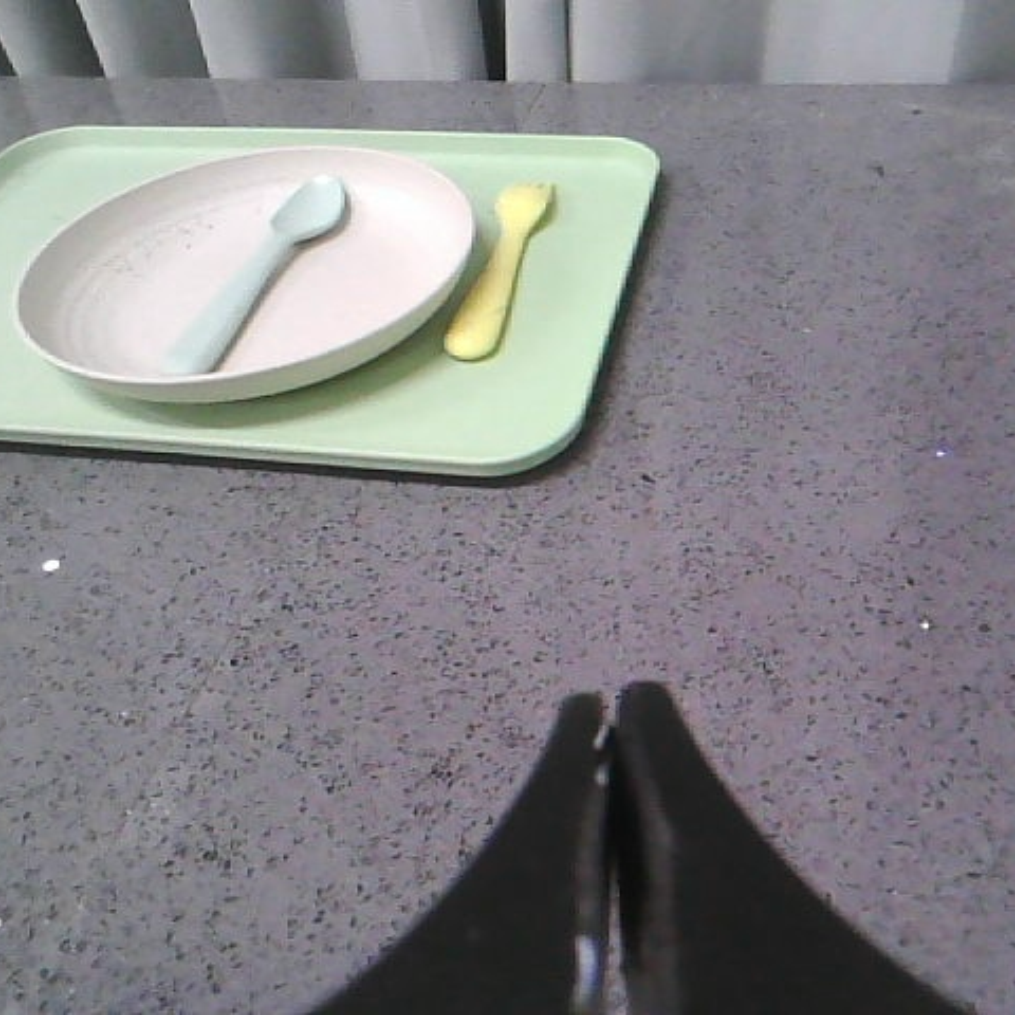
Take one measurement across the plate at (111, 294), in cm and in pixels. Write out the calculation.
Real size ≈ 19.1 cm
Opposite edges: (20, 321), (472, 231)
Size in pixels = √((472 − 20)² + (321 − 231)²) = 461 px
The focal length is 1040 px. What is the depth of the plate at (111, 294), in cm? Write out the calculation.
Distance = focal length × real size ÷ size in pixels = 1040 × 19.1 ÷ 461 = 43.1 cm
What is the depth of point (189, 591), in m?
0.352
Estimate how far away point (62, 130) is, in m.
0.614
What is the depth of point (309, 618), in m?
0.341
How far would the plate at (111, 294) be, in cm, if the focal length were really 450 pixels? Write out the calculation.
Distance = focal length × real size ÷ size in pixels = 450 × 19.1 ÷ 461 = 18.6 cm
